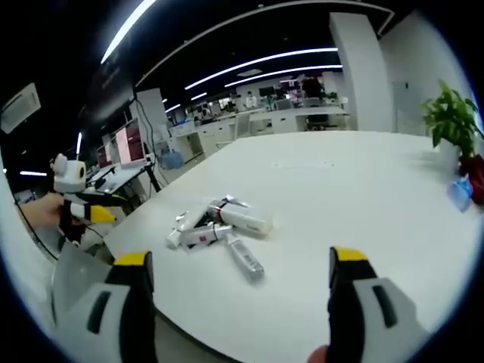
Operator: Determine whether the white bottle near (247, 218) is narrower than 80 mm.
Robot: Yes
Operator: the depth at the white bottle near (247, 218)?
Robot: Approx. 12.9 in
